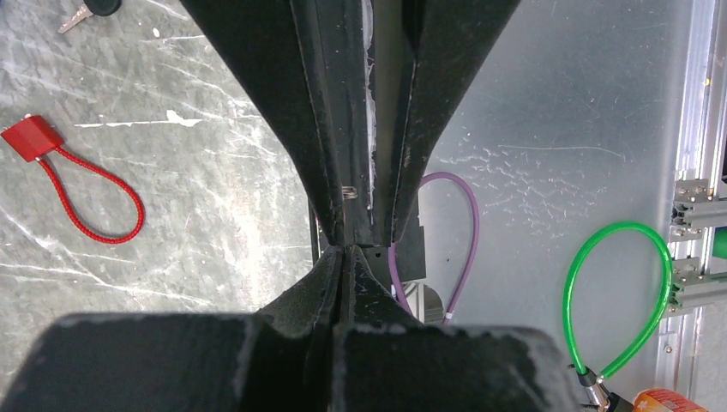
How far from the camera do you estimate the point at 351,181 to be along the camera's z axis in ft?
1.37

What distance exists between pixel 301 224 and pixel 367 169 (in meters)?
0.10

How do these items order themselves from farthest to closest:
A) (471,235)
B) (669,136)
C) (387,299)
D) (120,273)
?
(669,136)
(471,235)
(120,273)
(387,299)

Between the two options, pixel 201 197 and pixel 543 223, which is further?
pixel 543 223

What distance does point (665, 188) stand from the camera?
1.704ft

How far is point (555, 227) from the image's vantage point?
48.5cm

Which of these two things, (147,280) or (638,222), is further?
(638,222)

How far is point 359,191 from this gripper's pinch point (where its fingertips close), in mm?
274

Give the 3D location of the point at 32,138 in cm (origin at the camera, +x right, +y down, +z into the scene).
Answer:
(-30.0, -6.3, 33.2)

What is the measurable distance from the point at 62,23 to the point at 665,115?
712mm

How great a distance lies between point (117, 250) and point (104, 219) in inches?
1.34

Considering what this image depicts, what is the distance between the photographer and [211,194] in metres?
0.39

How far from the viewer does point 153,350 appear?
0.105 feet

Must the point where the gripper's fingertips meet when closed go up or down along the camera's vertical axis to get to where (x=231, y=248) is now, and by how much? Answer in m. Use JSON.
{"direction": "down", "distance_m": 0.026}

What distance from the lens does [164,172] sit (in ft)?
1.24

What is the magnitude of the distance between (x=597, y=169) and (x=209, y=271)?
50.0 centimetres

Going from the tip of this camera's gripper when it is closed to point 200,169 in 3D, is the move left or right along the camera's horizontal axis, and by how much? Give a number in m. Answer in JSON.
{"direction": "left", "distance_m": 0.163}

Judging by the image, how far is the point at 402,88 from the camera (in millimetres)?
67

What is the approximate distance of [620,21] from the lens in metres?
0.46

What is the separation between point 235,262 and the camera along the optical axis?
1.339ft

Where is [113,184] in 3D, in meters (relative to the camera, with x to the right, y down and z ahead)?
(-0.251, -0.024, 0.370)

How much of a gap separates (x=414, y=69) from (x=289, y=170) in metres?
0.35

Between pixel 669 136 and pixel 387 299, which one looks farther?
pixel 669 136

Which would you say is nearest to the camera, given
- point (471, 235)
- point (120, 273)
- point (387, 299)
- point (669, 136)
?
point (387, 299)

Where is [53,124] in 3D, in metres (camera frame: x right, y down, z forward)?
(-0.296, -0.080, 0.350)

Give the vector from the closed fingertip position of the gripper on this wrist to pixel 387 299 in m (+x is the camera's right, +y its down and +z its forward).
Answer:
(0.012, 0.004, -0.060)

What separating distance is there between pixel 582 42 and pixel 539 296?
32.8 cm
